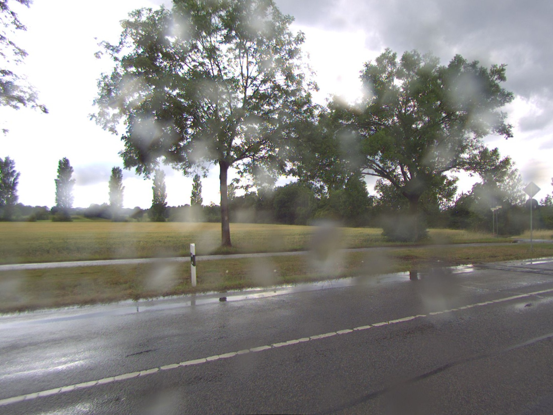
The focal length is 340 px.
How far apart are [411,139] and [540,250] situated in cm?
905

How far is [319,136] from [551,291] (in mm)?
10790

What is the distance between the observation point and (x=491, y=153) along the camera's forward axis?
23.2 m

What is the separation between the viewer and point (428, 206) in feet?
222

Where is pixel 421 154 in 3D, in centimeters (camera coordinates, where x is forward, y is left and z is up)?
(2136, -907, 320)

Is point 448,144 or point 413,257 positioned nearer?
point 413,257

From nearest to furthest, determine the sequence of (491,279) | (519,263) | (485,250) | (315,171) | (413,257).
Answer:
(491,279), (519,263), (413,257), (485,250), (315,171)

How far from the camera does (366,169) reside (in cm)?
2424

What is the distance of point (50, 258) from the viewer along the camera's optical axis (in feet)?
41.8

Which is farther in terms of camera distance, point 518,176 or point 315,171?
point 518,176

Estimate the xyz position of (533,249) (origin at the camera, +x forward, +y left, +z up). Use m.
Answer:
(16.76, -12.66, -1.99)

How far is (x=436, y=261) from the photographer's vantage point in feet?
37.4

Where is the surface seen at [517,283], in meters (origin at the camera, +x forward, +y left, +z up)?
(7.68, -5.45, -1.65)

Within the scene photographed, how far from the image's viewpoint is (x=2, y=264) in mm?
10904

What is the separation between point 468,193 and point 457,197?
4.52 meters

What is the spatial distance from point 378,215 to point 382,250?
216ft

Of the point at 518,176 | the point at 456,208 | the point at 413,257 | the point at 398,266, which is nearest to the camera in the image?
the point at 398,266

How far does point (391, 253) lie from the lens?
1428cm

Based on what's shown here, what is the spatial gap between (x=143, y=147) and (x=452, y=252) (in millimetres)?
14011

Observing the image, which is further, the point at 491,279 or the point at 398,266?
the point at 398,266

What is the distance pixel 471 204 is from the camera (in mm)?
59273

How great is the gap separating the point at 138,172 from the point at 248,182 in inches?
236

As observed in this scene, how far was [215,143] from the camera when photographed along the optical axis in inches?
494
